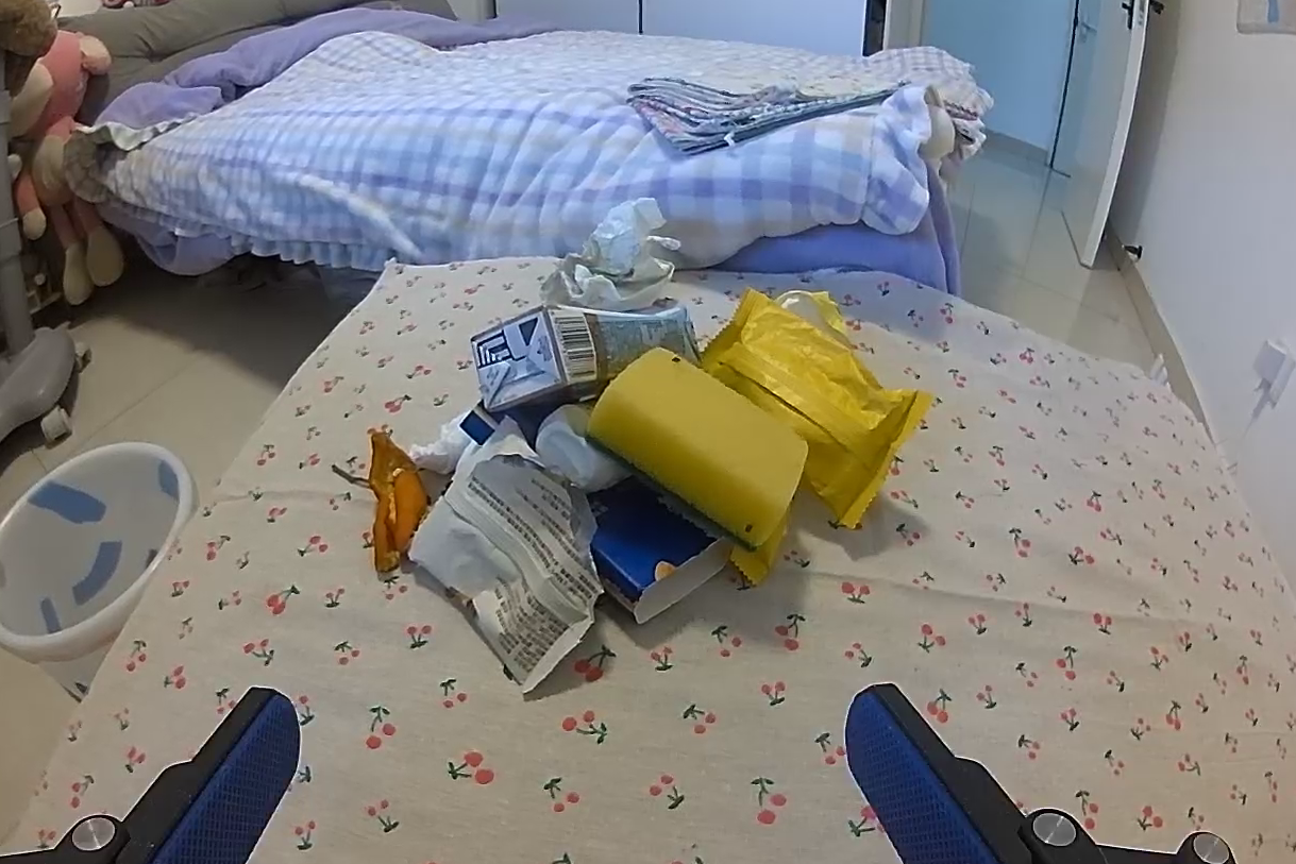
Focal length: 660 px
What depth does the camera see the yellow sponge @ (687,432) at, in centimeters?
25.0
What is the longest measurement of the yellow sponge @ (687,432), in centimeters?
8.4
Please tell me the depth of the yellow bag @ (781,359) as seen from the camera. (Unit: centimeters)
31.1
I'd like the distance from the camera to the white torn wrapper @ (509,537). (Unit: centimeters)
27.1
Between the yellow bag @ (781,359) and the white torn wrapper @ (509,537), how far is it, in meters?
0.161
